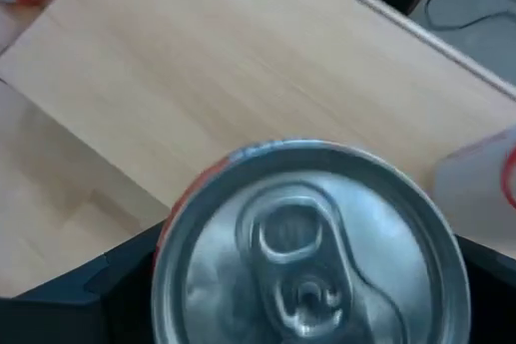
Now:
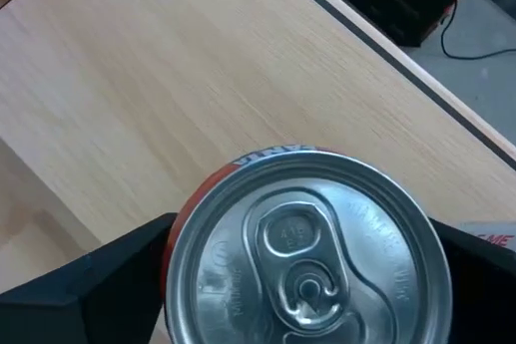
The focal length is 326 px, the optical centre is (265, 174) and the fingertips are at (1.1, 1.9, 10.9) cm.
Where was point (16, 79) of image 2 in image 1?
[64, 71]
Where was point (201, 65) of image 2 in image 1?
[227, 43]
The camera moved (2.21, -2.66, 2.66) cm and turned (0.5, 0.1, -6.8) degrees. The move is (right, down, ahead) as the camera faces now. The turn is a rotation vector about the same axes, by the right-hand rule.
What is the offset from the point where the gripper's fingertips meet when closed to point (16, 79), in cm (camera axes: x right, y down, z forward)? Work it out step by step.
In image 1: (64, 71)
Lens distortion: small
Corrected for the turn = (64, 71) rotated by (-0.5, -0.1, 6.8) degrees = (77, 51)
Disparity in x = 77 - 16 = 61 px
Pixels from centre = 77 - 265 = -188 px
Depth = (focal length · move right - pixels from centre · move ahead) / disparity = (326 · 2.21 - (-188) · 2.66) / 61 = (720.46 - (-500.08)) / 61 = 1220.54 / 61 = 20.0 cm
Right of the camera ≈ -15.5 cm
Down from the camera ≈ -5.9 cm
From the fingertips = (right, down, depth) - fingertips = (-15.5, -5.9, 20.0) - (1.1, 1.9, 10.9) = (-16.6, -7.8, 9.1) cm
Would the fingertips close on that exact spot? no
